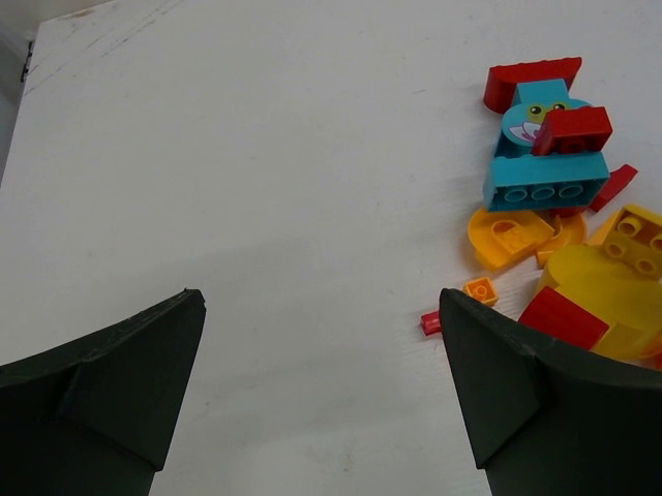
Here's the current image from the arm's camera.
(1) Is the pixel column number of the red block near (550, 314) higher than that of the image's centre column?
Solution: yes
(2) To tow the small translucent red lego near (619, 180) closer to the centre of the photo, which side of it should the rope be tied to, right or left?
Solution: left
(3) In the camera image, is it false that the small orange lego near (481, 289) isn't on the small translucent red lego near (619, 180)'s right?
Solution: no
(4) Poking the teal face block near (528, 181) so it moves toward the image's vertical centre line: left or right side?
Solution: right
(5) In pixel coordinates where y counts downward from the top row, which of the small translucent red lego near (619, 180) or the small orange lego near (481, 289) has the larger y value?
Solution: the small orange lego
(6) From the camera's perspective, if the gripper moves sideways to knock the teal face block near (528, 181) aside, is the gripper side farthest from the teal face block near (528, 181) its right or left?
Solution: left
